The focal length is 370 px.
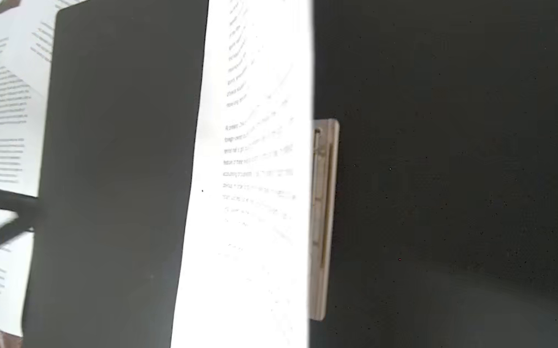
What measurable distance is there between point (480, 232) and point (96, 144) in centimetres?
28.2

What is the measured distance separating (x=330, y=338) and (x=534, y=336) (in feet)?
0.30

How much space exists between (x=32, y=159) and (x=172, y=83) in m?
0.18

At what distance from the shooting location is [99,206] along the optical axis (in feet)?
0.98

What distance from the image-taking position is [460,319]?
158 mm

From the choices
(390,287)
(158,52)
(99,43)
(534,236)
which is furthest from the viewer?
(99,43)

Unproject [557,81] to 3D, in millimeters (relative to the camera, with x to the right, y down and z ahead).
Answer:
(114, -35, 151)

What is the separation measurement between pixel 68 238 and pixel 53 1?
210 mm

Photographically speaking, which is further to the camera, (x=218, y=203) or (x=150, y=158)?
(x=150, y=158)

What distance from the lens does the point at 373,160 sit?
7.40 inches

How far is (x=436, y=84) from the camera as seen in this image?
17.6cm

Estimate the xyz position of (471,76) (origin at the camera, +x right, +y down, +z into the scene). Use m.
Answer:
(0.087, -0.041, 0.168)

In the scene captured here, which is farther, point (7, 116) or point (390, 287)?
point (7, 116)

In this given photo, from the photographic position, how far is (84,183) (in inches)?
12.31

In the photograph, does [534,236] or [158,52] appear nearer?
[534,236]

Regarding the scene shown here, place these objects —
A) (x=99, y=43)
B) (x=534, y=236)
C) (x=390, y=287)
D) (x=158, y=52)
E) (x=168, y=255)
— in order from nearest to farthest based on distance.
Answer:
(x=534, y=236), (x=390, y=287), (x=168, y=255), (x=158, y=52), (x=99, y=43)

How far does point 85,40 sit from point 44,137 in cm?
9.1

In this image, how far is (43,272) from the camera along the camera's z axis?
32.9cm

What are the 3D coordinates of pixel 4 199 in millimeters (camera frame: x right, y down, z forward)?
(-162, 15, 228)

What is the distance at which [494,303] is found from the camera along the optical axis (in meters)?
0.15

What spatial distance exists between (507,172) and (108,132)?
0.28 meters

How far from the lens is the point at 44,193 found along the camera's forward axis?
34.2 cm

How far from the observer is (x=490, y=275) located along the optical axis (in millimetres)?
154
